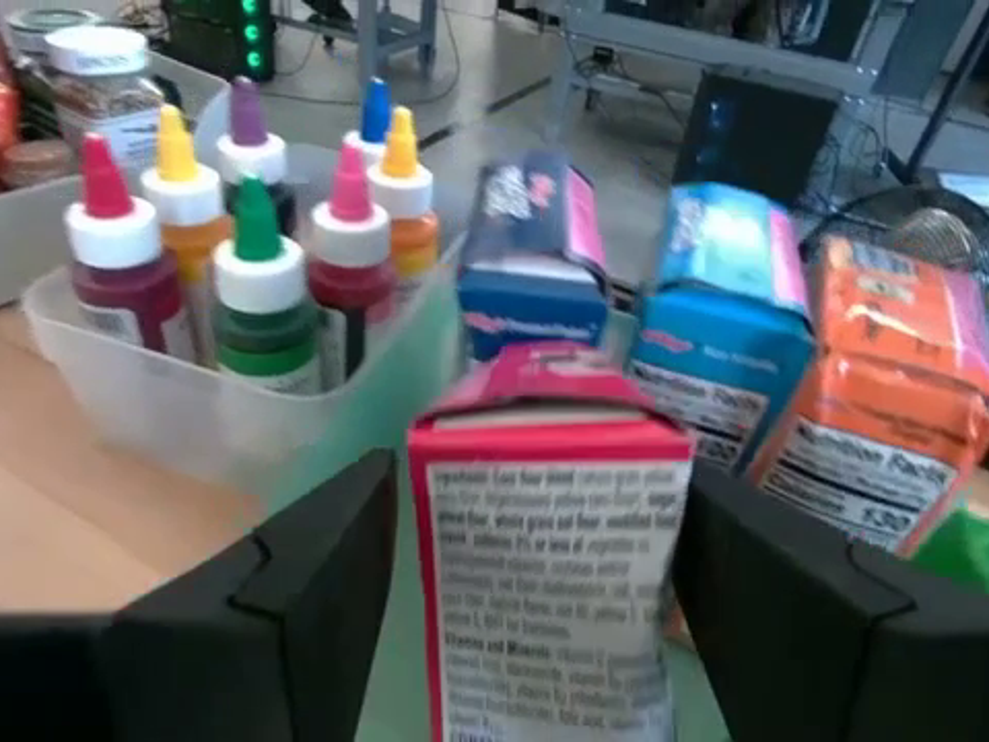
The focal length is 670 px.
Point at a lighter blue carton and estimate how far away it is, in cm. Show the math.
Pixel: (718, 310)
Edge pixels: (641, 300), (810, 347)
Span in the image = √((810 - 641)² + (347 - 300)²) = 175 px
Physical span ≈ 4.1 cm
Depth = focal length · physical span / span in the image = 670 · 4.1 / 175 = 15.7 cm
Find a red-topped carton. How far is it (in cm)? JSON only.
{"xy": [549, 547], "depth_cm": 9.0}
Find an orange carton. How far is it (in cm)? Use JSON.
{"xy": [899, 372], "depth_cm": 14.7}
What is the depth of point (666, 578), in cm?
8.9
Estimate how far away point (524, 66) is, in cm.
392.3
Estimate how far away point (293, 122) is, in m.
2.835
